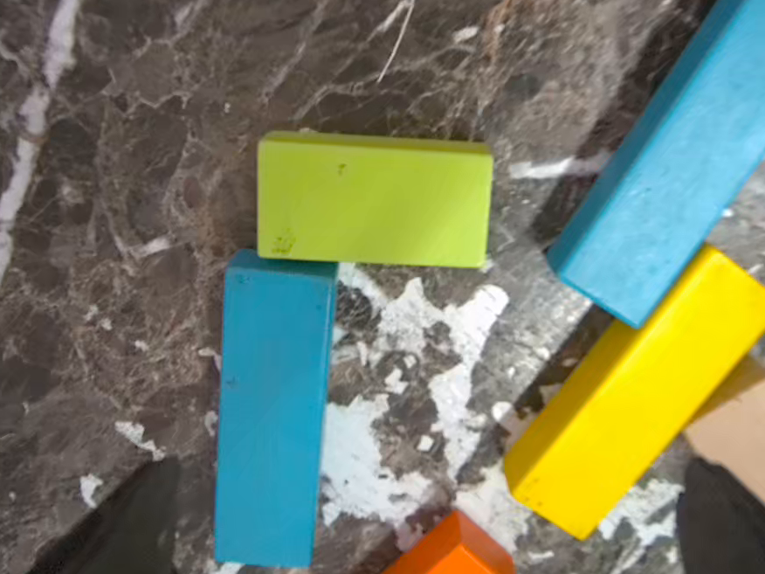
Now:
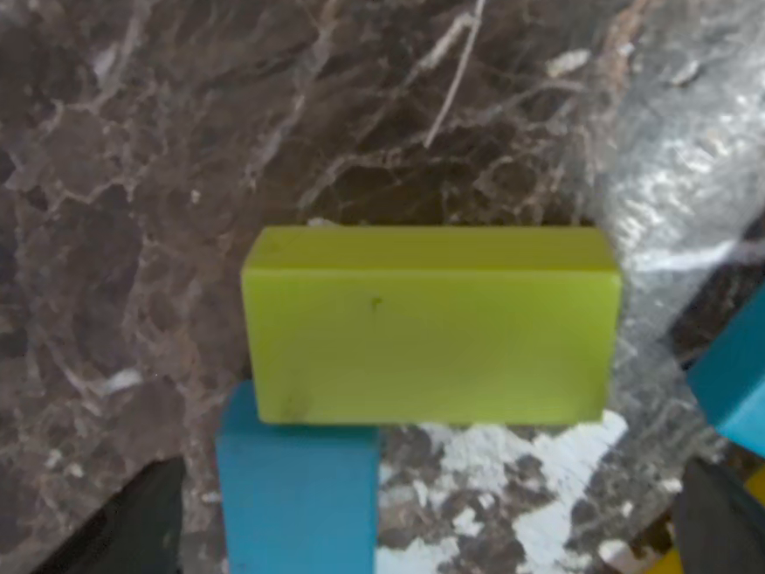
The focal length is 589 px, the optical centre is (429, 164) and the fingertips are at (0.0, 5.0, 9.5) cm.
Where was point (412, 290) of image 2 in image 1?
[366, 159]
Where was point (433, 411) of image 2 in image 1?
[376, 252]
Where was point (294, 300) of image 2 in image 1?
[289, 163]
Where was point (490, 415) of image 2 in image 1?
[414, 261]
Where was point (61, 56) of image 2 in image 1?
[156, 8]
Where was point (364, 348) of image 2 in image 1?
[332, 201]
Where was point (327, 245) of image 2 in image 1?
[313, 137]
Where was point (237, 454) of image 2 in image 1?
[241, 284]
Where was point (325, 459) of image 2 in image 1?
[300, 291]
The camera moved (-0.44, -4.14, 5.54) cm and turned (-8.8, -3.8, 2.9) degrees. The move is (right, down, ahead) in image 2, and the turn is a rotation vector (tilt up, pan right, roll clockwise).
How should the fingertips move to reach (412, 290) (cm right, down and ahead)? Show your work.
Match in image 1: (366, 159)
Lens distortion: small
With the camera's turn undone = (366, 159) rotated by (8.8, 3.8, -2.9) degrees = (402, 70)
Disparity in y = 70 - 290 = -220 px
Pixels from centre = 70 - 164 = -94 px
Depth = (focal length * move down - pixels from centre * move ahead) / disparity = (589 * (-4.14) - (-94) * 5.54) / (-220) = (-2438.46 - (-520.76)) / (-220) = -1917.7 / (-220) = 8.7 cm
Right of the camera ≈ -0.3 cm
Down from the camera ≈ 1.7 cm
From the fingertips = (right, down, depth) - fingertips = (-0.3, 1.7, 8.7) - (0.0, 5.0, 9.5) = (-0.3, -3.3, -0.8) cm
Between the fingers? no
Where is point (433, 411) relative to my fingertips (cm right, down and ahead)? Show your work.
Match in image 1: (376, 252)
Lens distortion: small
With the camera's turn undone = (376, 252) rotated by (8.8, 3.8, -2.9) degrees = (418, 162)
Disparity in y = 162 - 411 = -249 px
Pixels from centre = 162 - 164 = -2 px
Depth = (focal length * move down - pixels from centre * move ahead) / disparity = (589 * (-4.14) - (-2) * 5.54) / (-249) = (-2438.46 - (-11.08)) / (-249) = -2427.38 / (-249) = 9.7 cm
Right of the camera ≈ 0.1 cm
Down from the camera ≈ 3.8 cm
From the fingertips = (right, down, depth) - fingertips = (0.1, 3.8, 9.7) - (0.0, 5.0, 9.5) = (0.1, -1.2, 0.2) cm
Between the fingers? maybe
